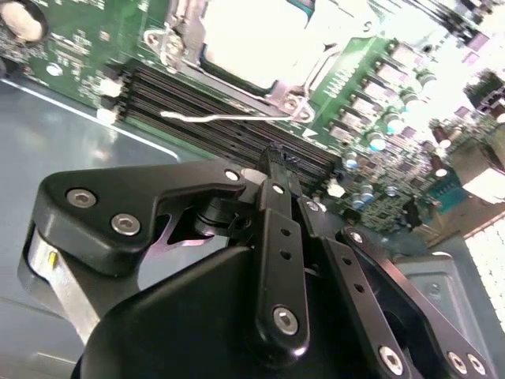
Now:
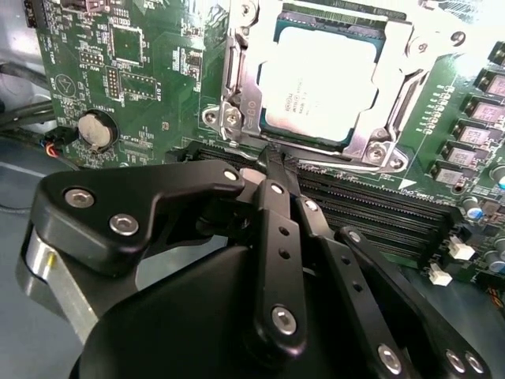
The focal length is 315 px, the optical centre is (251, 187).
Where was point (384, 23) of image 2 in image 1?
out of view
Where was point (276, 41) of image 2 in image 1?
out of view
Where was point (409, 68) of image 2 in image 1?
[329, 40]
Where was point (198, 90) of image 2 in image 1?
[143, 9]
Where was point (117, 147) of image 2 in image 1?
[47, 45]
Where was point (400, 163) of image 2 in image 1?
[307, 115]
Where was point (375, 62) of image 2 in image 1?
[305, 28]
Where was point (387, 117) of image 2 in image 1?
[306, 77]
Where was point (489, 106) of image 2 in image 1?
[376, 85]
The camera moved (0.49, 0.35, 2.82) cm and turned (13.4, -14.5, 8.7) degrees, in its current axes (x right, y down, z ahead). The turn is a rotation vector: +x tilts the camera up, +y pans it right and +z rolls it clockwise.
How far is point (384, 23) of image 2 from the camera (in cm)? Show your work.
Same point in image 1: out of view, so can't triangulate
Estimated depth ≈ 11.6 cm
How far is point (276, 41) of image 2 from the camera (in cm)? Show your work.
Same point in image 1: out of view, so can't triangulate
Estimated depth ≈ 12.6 cm
